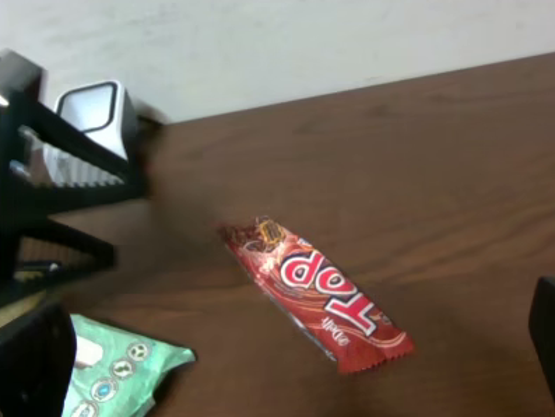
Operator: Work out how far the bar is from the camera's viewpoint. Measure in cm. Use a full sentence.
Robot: From the lens, the bar is about 29.1 cm away.
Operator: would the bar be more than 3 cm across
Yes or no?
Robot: yes
